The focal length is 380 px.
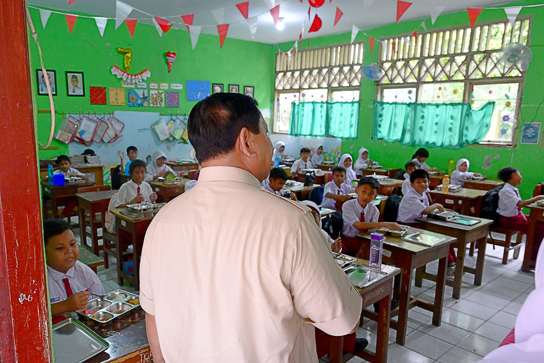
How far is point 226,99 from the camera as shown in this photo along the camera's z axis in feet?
3.39

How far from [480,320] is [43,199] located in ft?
18.6

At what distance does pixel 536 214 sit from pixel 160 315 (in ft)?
15.9

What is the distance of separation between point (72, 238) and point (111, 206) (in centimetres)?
227

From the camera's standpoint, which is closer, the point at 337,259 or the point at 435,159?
the point at 337,259

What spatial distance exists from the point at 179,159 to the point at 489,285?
7.43 meters

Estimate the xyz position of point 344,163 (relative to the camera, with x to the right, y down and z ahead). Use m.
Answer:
(1.42, -0.36, 7.39)

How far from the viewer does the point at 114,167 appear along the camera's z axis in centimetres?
853

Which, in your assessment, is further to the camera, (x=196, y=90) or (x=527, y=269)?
(x=196, y=90)

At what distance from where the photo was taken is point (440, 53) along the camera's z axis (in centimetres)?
771

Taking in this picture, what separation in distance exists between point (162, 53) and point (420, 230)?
7.67m

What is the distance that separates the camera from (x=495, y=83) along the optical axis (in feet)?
23.1

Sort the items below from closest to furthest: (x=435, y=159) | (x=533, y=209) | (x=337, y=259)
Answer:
(x=337, y=259) < (x=533, y=209) < (x=435, y=159)

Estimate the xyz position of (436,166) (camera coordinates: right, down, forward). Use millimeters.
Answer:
(3470, -319, 7957)

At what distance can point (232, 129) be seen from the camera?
1.02m

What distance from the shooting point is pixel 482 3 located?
6941 mm

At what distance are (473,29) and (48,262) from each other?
7.96 metres

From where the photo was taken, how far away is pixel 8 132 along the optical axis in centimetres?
87

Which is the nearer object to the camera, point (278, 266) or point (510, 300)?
point (278, 266)

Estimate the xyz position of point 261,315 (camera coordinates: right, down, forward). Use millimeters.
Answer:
(-28, 339, 962)

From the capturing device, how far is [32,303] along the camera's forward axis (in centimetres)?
97

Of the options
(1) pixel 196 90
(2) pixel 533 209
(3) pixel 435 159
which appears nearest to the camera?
(2) pixel 533 209

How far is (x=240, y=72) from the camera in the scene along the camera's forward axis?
413 inches
